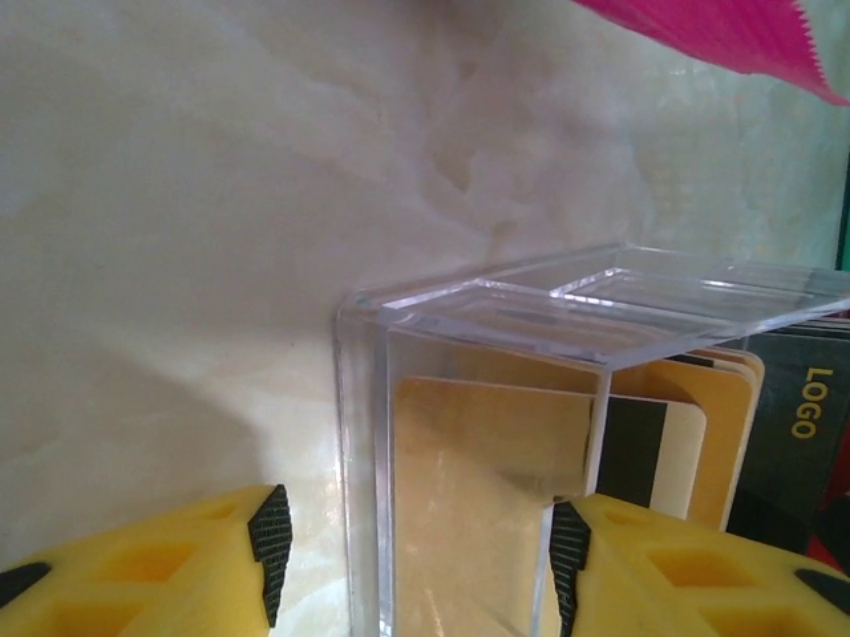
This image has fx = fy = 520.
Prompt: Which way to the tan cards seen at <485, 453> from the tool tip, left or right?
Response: right

